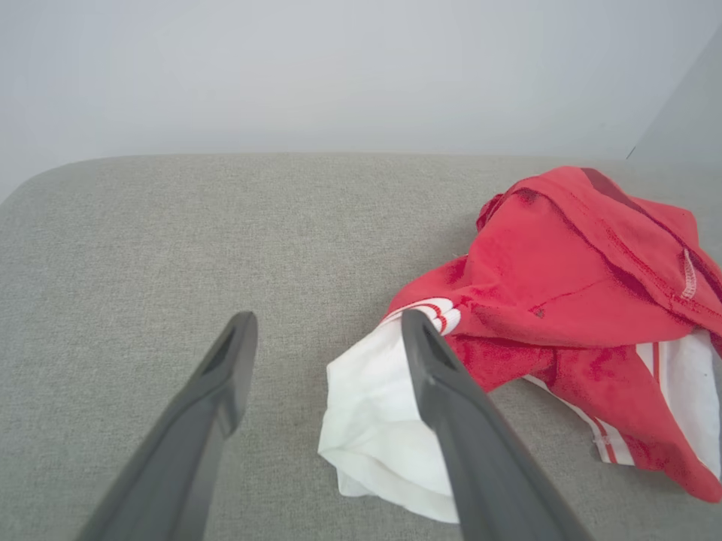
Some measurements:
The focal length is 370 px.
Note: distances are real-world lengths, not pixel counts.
The segment joining the point at (571, 445) and the point at (664, 28) has a length of sixty-six centimetres.
In camera coordinates, the point at (571, 445) has a depth of twenty-five centimetres.
In this image, the depth of the point at (144, 336) is roughly twenty-six centimetres.
From the look of it, the point at (496, 95) is sixty-one centimetres from the camera.
The vector from the point at (231, 242) to the point at (496, 95) has a length of fifty-one centimetres.
For the point at (231, 242) versus the point at (664, 28), the deeper object is the point at (664, 28).
Measured from the camera, the closer of the point at (222, 299) and the point at (555, 31) is the point at (222, 299).
